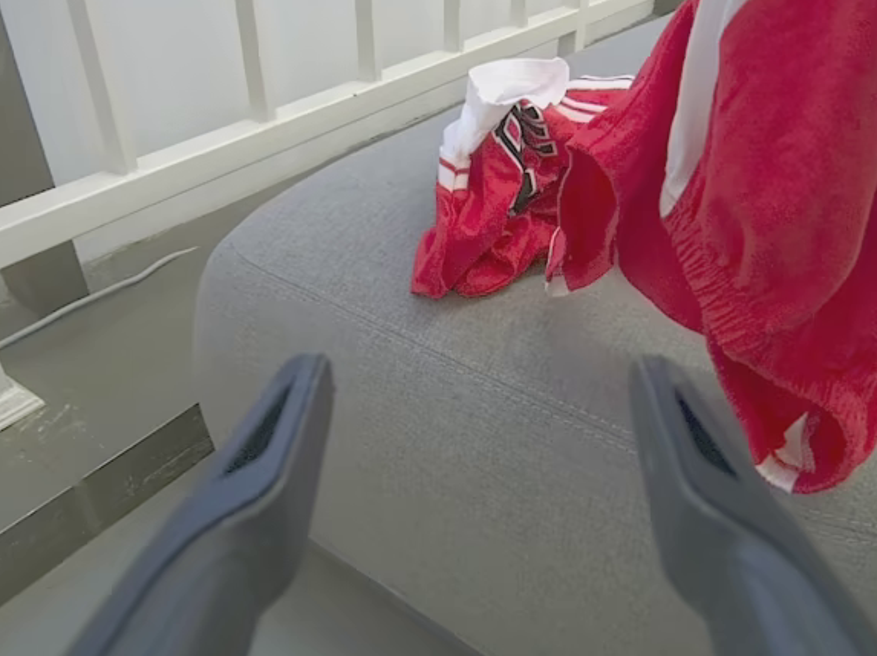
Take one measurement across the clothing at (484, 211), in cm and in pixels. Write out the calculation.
Real size ≈ 16.7 cm
Endpoints: (443, 296), (559, 60)
Apparent size = √((559 − 443)² + (296 − 60)²) = 263 px
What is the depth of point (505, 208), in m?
0.433
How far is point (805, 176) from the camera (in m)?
0.227
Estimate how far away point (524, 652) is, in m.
0.482
